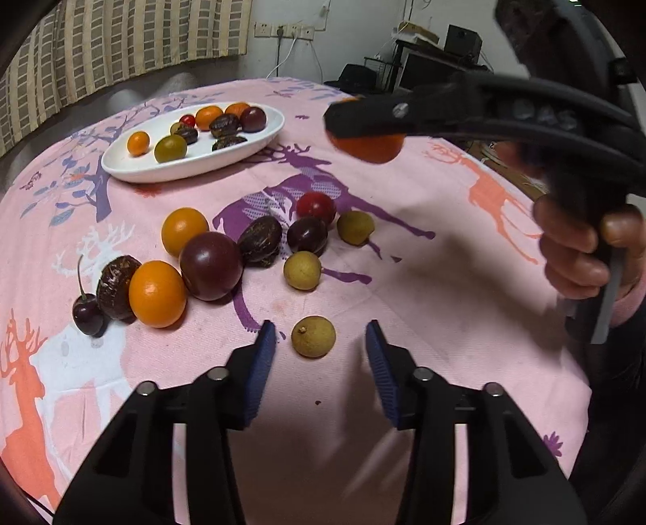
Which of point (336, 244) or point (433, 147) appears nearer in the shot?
point (336, 244)

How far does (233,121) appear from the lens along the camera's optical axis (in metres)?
0.283

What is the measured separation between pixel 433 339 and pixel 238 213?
17.7cm

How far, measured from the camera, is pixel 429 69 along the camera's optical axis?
1.007m

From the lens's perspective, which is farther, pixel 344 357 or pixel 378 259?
pixel 378 259

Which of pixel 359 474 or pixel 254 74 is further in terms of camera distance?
pixel 254 74

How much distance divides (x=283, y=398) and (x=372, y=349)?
53 millimetres

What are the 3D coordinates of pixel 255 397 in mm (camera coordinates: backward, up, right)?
(-80, -49, -23)

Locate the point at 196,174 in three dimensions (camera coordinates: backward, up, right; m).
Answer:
(-0.212, 0.090, -0.121)

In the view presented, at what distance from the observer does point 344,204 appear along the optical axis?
0.222 metres

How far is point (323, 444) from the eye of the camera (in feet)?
0.329

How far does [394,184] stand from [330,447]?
0.257m

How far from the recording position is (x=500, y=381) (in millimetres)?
123

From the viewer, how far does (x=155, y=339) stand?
122 millimetres

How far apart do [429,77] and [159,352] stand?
165.1 cm

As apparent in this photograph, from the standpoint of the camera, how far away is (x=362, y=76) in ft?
3.228

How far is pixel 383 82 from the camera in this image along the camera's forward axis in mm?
1210

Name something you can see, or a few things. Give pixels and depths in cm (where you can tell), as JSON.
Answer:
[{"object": "small yellow-green round fruit", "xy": [313, 337], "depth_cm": 12.1}, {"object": "wrinkled dark brown fruit", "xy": [116, 287], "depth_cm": 10.7}, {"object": "pink deer-print tablecloth", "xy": [443, 282], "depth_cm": 17.8}, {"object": "red cherry tomato", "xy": [316, 206], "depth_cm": 18.4}, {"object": "stem", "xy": [82, 291]}, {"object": "glossy orange fruit", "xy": [157, 293], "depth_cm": 11.3}]
